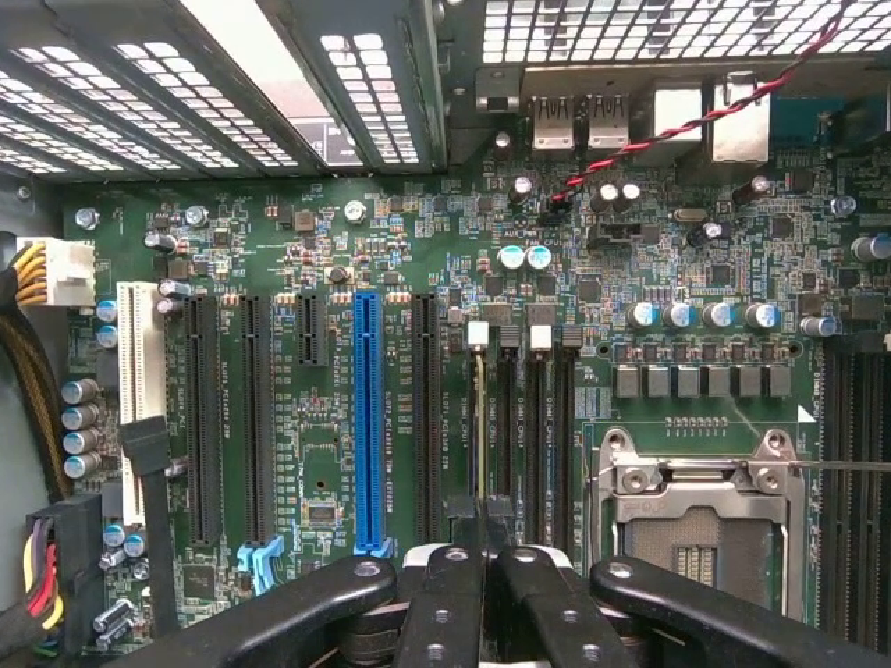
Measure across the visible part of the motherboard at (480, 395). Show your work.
True size ≈ 27.6 cm
Edge pixels: (79, 413), (844, 380)
Size in the image = √((844 - 79)² + (413 - 380)²) = 766 px
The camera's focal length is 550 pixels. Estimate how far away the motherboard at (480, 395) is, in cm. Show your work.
Distance from the camera = focal length × true size / size in the image = 550 × 27.6 / 766 = 19.8 cm
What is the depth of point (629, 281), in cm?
19.6
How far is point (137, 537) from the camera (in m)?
0.199
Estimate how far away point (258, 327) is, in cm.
19.5
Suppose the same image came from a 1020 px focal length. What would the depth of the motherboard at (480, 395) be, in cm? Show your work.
Distance from the camera = focal length × true size / size in the image = 1020 × 27.6 / 766 = 36.8 cm
